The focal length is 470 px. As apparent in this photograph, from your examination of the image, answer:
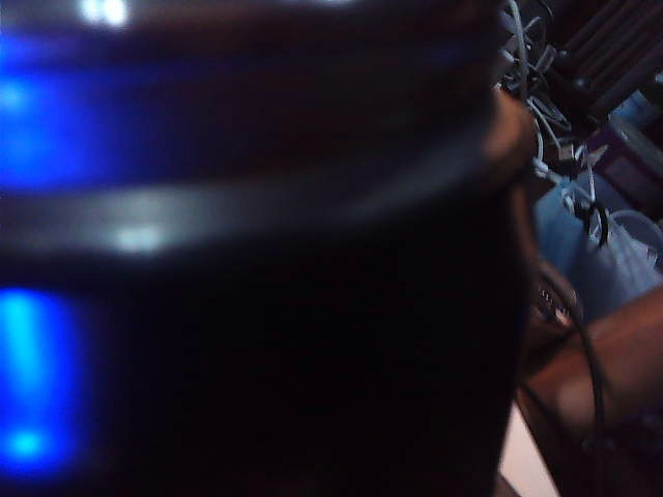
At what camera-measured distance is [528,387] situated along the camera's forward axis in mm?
312

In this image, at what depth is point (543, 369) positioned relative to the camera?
308 mm

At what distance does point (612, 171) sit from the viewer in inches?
21.50

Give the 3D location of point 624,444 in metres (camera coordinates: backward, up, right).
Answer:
(-0.284, -0.119, 0.173)

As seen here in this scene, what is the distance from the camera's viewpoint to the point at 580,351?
0.950ft

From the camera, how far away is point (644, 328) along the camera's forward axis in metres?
0.262

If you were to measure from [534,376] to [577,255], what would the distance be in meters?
0.109

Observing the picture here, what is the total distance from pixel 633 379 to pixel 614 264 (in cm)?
11.1

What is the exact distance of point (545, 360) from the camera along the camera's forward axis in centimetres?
30.8

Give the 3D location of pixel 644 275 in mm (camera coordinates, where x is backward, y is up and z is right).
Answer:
(-341, -21, 221)

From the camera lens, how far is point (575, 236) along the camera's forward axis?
0.364 meters

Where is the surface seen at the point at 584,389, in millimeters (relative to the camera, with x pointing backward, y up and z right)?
(-283, -85, 148)

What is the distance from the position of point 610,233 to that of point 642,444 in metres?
0.150

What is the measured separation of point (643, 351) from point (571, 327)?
0.151ft

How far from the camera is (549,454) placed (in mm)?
298

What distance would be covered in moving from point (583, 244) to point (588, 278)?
0.025 meters

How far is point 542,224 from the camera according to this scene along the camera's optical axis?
0.384 m
